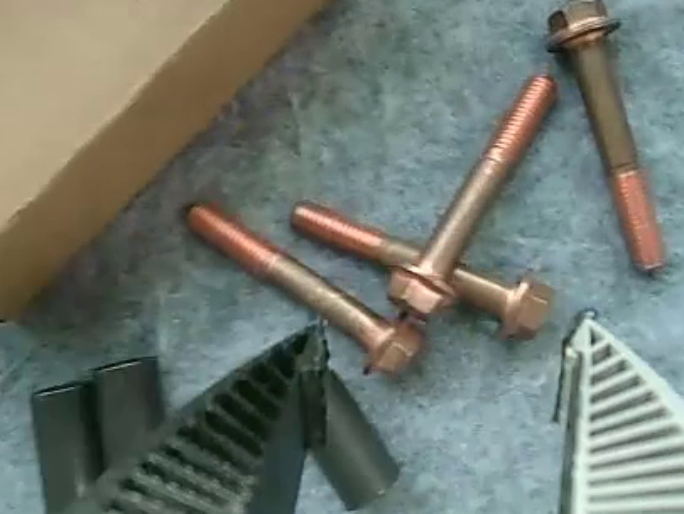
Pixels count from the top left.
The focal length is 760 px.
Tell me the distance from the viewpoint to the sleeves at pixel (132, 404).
Roughly 21.0 cm from the viewpoint.
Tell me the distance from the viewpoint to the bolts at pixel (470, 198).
Roughly 20.0 cm from the viewpoint.
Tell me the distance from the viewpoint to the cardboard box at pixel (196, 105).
Roughly 20.5 cm from the viewpoint.
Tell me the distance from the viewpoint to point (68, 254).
Roughly 21.9 cm from the viewpoint.
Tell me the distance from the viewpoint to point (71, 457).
Roughly 21.0 cm from the viewpoint.
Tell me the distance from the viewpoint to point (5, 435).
Roughly 22.8 cm from the viewpoint.
